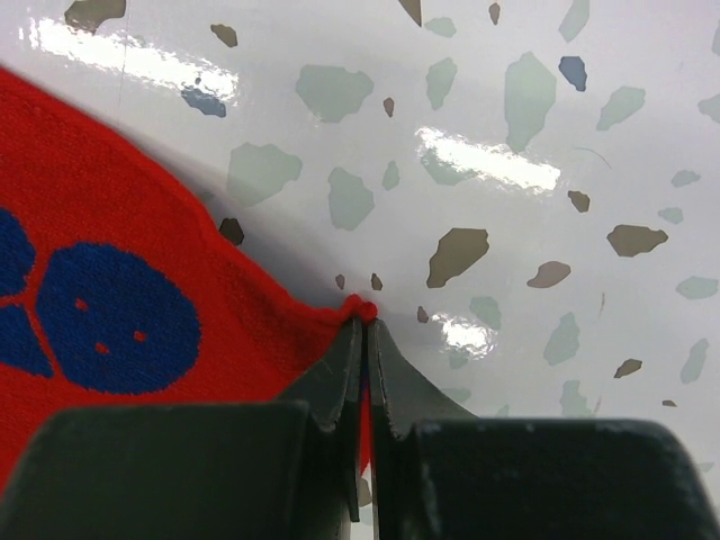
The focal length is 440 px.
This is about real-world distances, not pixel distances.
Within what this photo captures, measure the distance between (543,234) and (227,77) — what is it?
0.355 feet

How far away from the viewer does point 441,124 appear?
132mm

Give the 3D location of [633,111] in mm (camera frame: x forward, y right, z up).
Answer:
(131, 79, 49)

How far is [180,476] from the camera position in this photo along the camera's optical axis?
0.100 ft

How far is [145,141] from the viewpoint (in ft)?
0.44

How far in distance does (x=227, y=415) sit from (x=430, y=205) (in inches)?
4.54

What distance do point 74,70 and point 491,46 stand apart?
0.12 meters

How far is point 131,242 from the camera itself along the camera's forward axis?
138mm

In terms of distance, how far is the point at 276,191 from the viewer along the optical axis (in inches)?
5.43

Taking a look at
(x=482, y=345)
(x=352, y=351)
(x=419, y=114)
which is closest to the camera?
(x=352, y=351)

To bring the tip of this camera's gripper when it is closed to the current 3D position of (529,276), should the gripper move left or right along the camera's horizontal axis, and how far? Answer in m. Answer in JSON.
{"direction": "right", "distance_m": 0.055}

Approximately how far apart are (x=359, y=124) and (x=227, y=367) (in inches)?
3.62

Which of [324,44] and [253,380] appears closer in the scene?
[324,44]

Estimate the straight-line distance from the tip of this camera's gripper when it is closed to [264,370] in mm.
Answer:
38

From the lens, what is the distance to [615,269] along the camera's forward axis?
0.15m

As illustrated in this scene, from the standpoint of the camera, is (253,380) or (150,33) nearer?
(150,33)

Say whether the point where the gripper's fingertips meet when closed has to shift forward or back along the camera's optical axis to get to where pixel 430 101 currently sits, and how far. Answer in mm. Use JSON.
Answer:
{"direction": "back", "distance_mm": 19}

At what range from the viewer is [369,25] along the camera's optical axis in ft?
0.41

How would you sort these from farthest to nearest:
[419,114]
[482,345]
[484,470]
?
[482,345]
[419,114]
[484,470]

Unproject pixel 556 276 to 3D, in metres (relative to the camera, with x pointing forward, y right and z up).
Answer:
(0.147, 0.062, 0.000)

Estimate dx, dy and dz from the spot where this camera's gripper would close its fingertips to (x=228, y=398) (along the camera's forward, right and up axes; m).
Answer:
(0.008, -0.049, -0.026)

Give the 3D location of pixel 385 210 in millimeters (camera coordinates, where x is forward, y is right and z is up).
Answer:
(140, 5, 21)

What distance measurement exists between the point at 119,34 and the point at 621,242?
165 mm

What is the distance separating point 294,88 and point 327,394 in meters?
0.09

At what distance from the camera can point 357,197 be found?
13.9 centimetres

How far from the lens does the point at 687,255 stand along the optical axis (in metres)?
0.14
